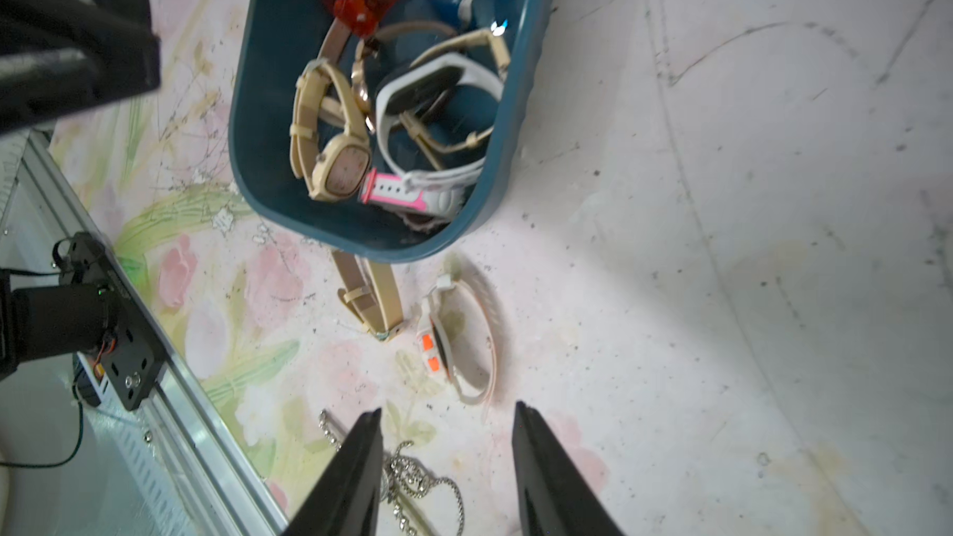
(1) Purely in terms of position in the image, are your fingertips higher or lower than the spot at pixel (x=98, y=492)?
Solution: Higher
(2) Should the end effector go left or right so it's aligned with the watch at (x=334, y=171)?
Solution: Left
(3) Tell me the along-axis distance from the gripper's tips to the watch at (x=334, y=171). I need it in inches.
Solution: Around 4.5 inches
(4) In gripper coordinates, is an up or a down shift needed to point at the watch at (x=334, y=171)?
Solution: Up
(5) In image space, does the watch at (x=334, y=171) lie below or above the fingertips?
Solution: Above
